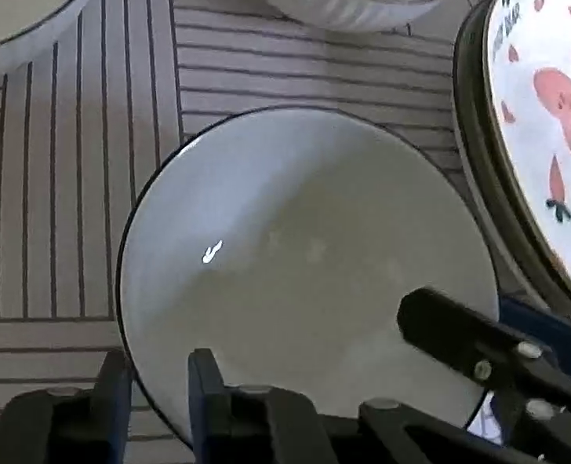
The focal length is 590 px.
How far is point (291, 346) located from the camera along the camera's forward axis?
18.4 centimetres

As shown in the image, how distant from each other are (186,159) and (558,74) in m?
0.240

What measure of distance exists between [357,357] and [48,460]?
123 mm

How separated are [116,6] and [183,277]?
5.31 inches

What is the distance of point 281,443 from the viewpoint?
81mm

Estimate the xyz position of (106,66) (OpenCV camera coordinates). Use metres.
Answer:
(-0.071, -0.068, 0.224)

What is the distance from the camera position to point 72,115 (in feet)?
0.698

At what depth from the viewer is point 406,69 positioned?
0.284 metres

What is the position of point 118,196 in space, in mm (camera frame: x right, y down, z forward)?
(-62, -13, 211)

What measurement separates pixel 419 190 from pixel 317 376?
0.214 ft

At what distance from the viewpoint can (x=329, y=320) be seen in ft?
0.614

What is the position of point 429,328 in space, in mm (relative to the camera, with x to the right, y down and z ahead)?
(42, 27, 165)

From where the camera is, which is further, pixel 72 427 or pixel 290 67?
pixel 290 67

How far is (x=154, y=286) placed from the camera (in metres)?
0.160

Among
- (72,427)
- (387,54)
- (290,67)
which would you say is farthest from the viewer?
(387,54)

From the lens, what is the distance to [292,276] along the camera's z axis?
19.0cm

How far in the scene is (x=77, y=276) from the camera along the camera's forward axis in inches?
7.75

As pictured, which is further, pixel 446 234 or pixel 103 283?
pixel 103 283

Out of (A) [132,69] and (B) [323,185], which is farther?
(A) [132,69]

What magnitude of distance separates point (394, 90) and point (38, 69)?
165mm

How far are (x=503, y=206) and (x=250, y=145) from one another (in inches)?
4.53

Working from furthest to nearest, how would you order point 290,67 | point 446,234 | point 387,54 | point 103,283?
point 387,54, point 290,67, point 103,283, point 446,234

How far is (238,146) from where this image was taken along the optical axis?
17.2cm
